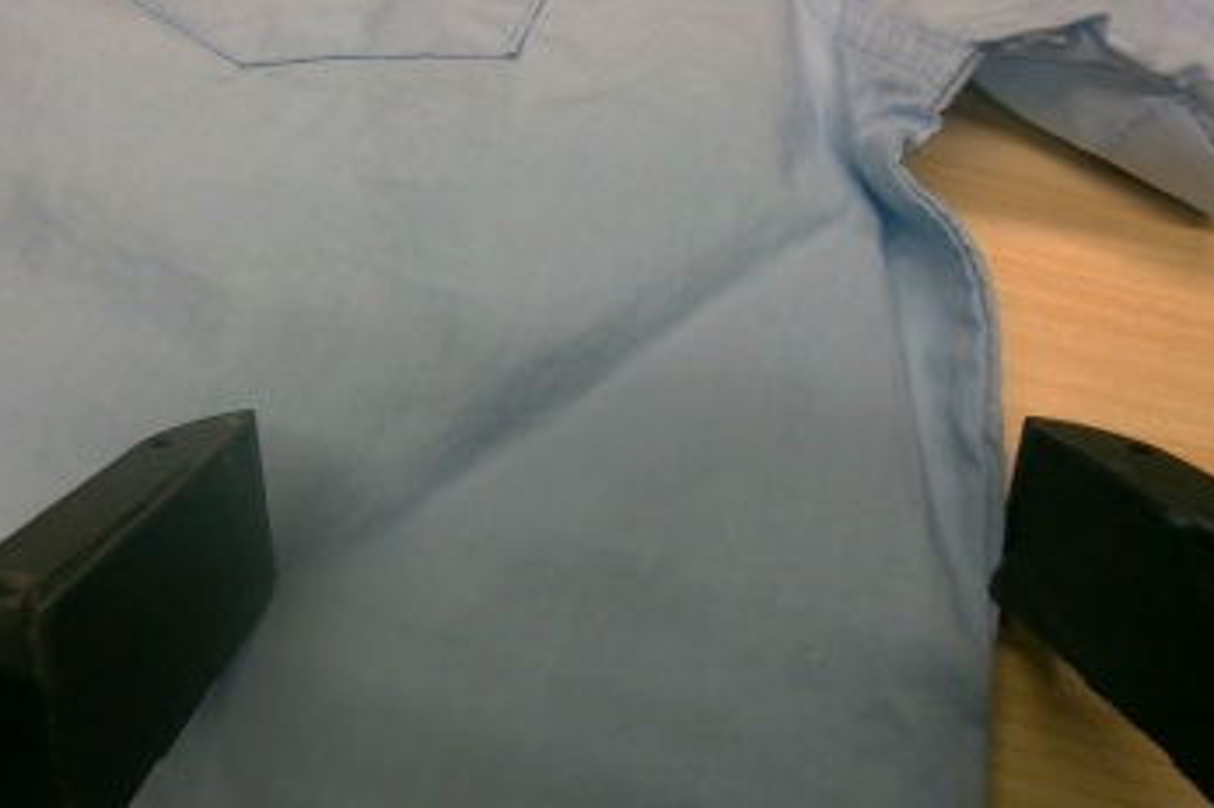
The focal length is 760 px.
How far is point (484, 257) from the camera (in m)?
0.109
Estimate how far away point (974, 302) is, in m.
0.091
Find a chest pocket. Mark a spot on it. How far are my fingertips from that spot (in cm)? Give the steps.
Where the fingertips would meet: pixel (625, 431), depth ≈ 11.2 cm
Chest pocket: pixel (274, 15), depth ≈ 13.6 cm
Forward = object depth - fingertip depth = 13.6 - 11.2 = 2.4 cm
Right of the fingertips ≈ -6.1 cm
Down from the fingertips ≈ -7.3 cm
Straight-line distance = √(forward² + right² + down²) = √(2.4² + (-6.1)² + (-7.3)²) = 9.8 cm
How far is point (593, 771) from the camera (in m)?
0.071
